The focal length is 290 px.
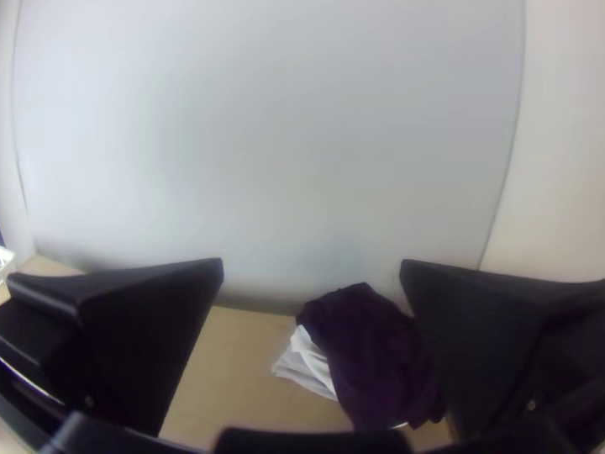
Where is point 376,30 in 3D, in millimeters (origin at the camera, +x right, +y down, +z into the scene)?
(165, -439, 526)

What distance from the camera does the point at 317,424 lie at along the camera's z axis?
1.341ft

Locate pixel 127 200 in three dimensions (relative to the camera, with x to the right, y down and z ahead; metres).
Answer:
(-0.544, -0.067, 0.776)

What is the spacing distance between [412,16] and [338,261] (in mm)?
671

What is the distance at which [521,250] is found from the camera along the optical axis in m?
0.68

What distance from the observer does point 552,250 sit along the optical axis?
58.8cm

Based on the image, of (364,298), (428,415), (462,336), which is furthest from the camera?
(364,298)

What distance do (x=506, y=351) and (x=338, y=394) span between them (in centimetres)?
42.3

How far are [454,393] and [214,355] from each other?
554 millimetres

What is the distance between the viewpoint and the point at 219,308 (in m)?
0.65

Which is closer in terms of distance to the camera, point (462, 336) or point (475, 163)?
point (462, 336)

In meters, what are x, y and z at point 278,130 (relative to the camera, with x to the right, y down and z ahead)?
(-0.058, -0.226, 0.654)

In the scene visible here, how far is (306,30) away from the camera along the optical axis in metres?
0.54

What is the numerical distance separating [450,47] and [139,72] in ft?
2.63

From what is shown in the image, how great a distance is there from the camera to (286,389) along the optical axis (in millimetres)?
474

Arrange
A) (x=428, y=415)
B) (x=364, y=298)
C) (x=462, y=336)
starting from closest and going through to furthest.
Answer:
(x=462, y=336), (x=428, y=415), (x=364, y=298)

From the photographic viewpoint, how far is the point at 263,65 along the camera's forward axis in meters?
0.58

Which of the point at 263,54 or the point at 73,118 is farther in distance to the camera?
the point at 73,118

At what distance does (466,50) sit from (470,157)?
280mm

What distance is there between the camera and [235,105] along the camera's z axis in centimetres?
63.1

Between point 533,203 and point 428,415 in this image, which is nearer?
point 428,415

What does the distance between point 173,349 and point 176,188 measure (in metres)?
0.75

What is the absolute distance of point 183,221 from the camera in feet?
2.58
